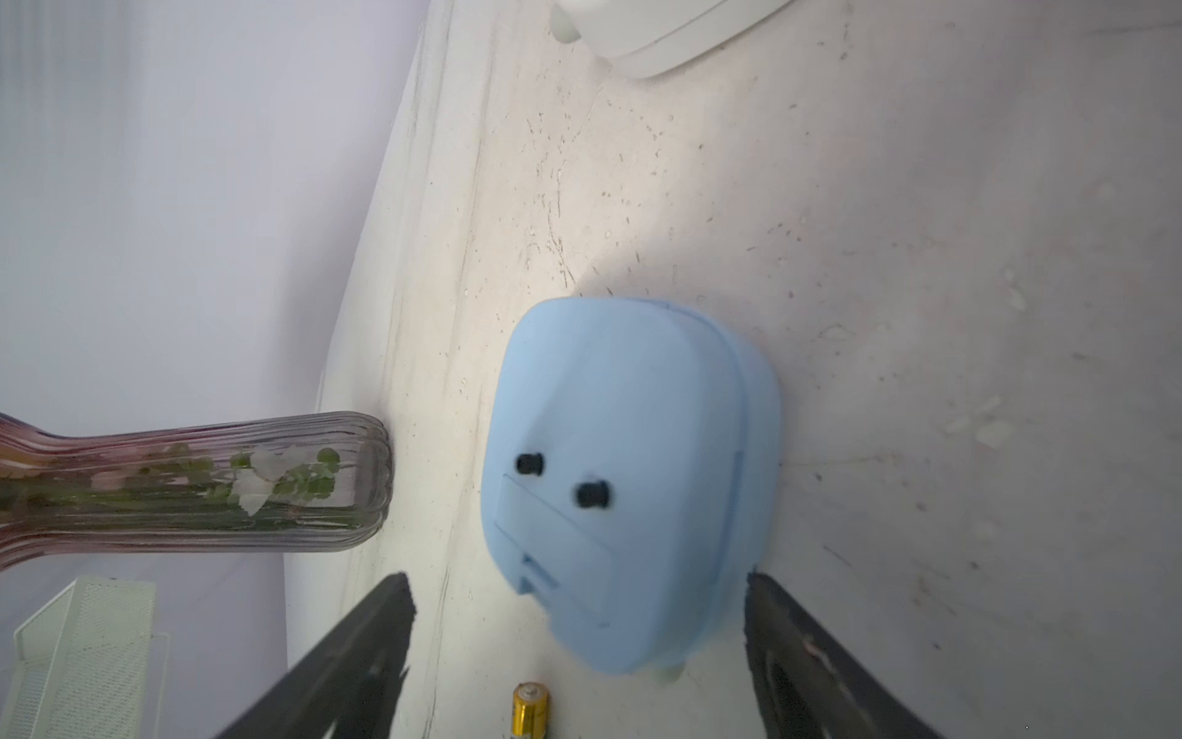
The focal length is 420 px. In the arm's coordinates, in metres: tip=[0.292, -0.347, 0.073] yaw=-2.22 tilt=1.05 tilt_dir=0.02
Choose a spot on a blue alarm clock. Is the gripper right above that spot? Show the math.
Blue alarm clock: pixel (627, 478)
Going straight down, the gripper lands at: (612, 592)
Offset right in the image ~ 0.007 m
Offset up in the image ~ 0.025 m
Image right, in the arm's axes = (cos(yaw), sin(yaw)) = (cos(-2.22), sin(-2.22)) = (-0.605, -0.797)
Image up, in the arm's axes = (-sin(yaw), cos(yaw)) = (0.797, -0.605)
Move = offset right * image right + offset up * image up = 0.007 * (-0.605, -0.797) + 0.025 * (0.797, -0.605) = (0.016, -0.021) m
Target = tip + move = (0.292, -0.347) + (0.016, -0.021) = (0.308, -0.368) m
Length of the move = sqrt(0.016**2 + (-0.021)**2) = 0.026 m
Lined up (within 0.02 m)? 0.026 >= 0.02, so no
